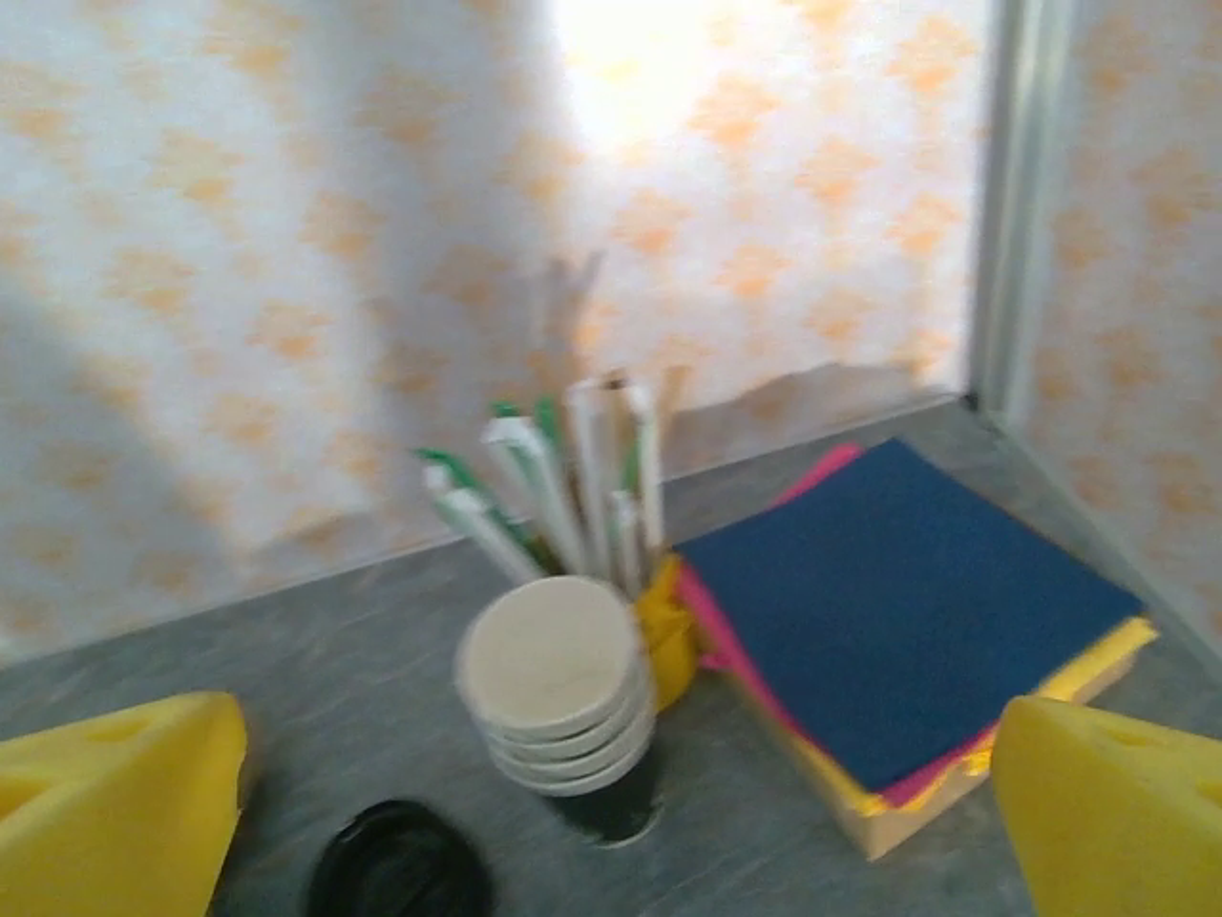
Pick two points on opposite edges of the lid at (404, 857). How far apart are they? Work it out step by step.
Physical size ≈ 9.0 cm
Edge pixels: (319, 857), (482, 857)
Size in pixels = 482 - 319 = 163 px
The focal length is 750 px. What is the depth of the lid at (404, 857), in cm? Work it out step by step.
Distance = focal length × physical size / size in pixels = 750 × 9.0 / 163 = 41.4 cm
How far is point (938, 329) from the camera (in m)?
0.664
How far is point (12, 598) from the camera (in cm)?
66.9
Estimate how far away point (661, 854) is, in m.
0.433
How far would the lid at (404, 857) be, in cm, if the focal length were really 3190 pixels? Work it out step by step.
Distance = focal length × physical size / size in pixels = 3190 × 9.0 / 163 = 176.1 cm
